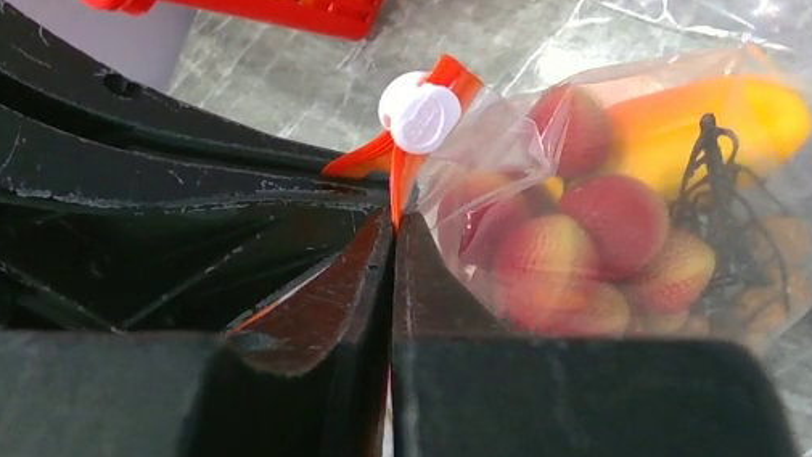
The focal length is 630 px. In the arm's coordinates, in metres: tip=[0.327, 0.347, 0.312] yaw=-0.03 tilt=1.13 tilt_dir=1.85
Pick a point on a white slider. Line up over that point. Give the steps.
White slider: pixel (418, 111)
Where the gripper would land: (675, 243)
Offset right in the picture: about 0.015 m, ignoring height (the point only appears left of the landing spot because of the viewpoint)
Offset up in the picture: about 0.022 m
Picture right, in the arm's axes = (cos(yaw), sin(yaw)) = (cos(-0.03), sin(-0.03)) = (1.000, -0.030)
Picture up, in the arm's axes = (-sin(yaw), cos(yaw)) = (0.030, 1.000)
Move = offset right * picture right + offset up * picture up = 0.015 * (1.000, -0.030) + 0.022 * (0.030, 1.000) = (0.016, 0.022) m
New position = tip + move = (0.327, 0.347) + (0.016, 0.022) = (0.343, 0.369) m
Distance to move = sqrt(0.016^2 + 0.022^2) = 0.027 m
Lined up already (within 0.02 m)? 0.027 >= 0.02, so no
